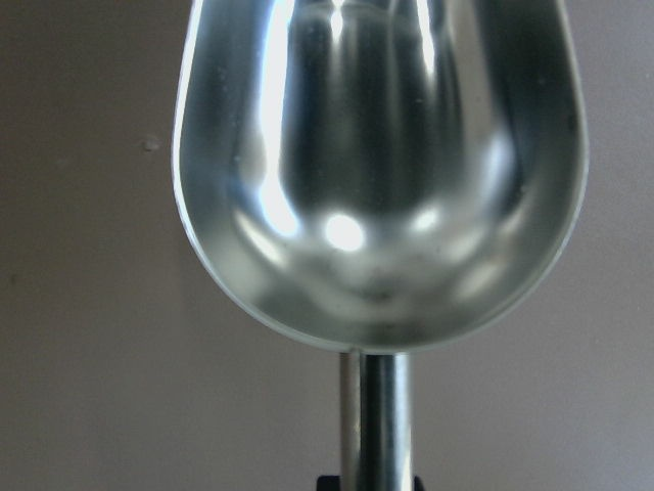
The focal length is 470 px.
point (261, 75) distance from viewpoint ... 13.5 cm
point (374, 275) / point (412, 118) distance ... 5.1 cm
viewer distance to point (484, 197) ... 14.0 cm
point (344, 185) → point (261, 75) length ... 3.9 cm
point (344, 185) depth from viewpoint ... 13.8 cm
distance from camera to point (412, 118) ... 14.5 cm
